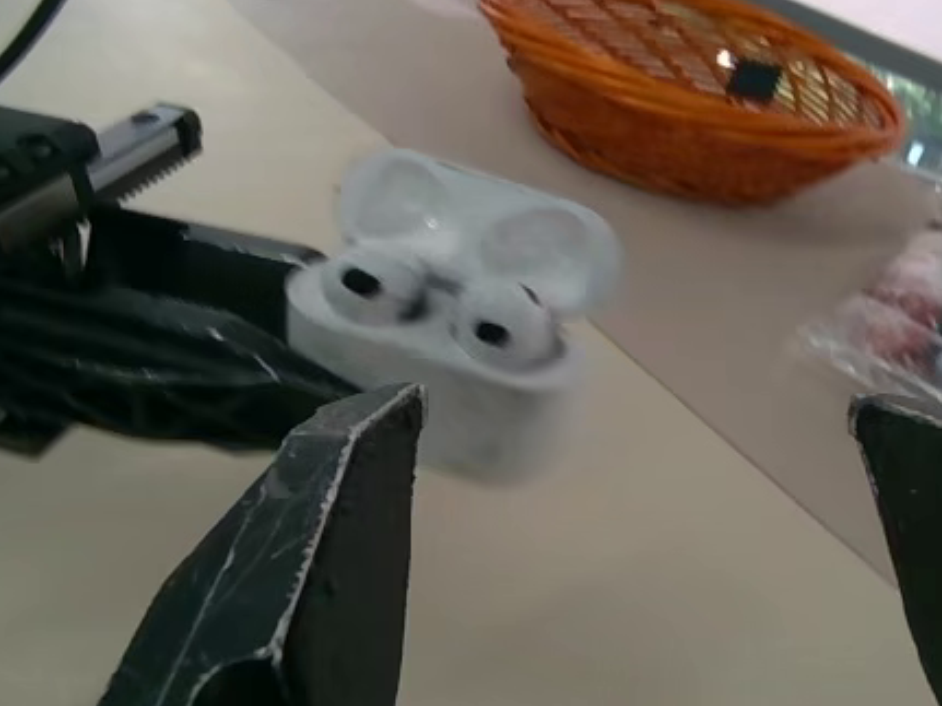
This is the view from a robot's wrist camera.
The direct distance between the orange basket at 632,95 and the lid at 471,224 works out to 29 cm.
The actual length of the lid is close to 5 cm.
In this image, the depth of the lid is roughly 16 cm.
